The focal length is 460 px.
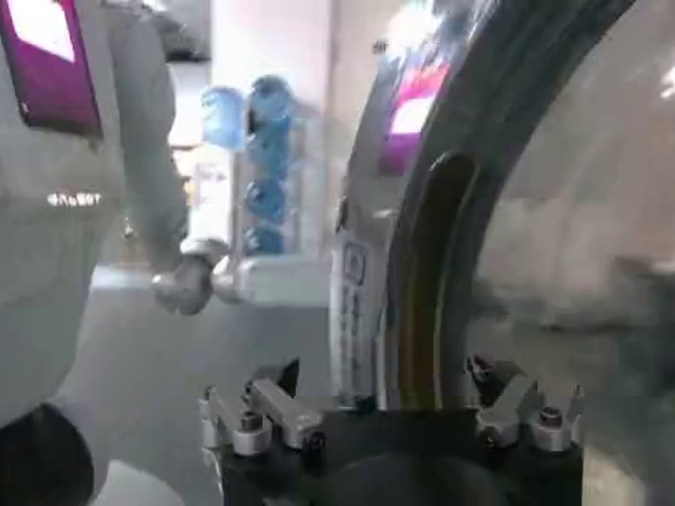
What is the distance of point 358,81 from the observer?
3024 mm

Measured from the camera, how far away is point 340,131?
3046 millimetres

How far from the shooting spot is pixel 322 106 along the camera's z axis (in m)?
3.011

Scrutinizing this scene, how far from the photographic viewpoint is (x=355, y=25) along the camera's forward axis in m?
2.972

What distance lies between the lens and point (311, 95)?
3.003 metres

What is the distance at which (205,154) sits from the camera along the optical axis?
9.048 ft

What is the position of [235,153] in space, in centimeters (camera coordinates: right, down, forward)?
(-59.5, -58.7, 274.2)

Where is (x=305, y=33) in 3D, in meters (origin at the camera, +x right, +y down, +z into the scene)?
(-0.198, -1.403, 2.953)

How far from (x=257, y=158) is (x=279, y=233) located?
17.97 inches

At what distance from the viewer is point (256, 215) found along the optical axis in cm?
275.9

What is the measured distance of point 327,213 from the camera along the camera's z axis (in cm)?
308.8

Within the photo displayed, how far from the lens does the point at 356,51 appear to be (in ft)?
9.833

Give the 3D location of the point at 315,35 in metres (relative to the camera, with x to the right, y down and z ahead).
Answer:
(-0.137, -1.396, 2.954)
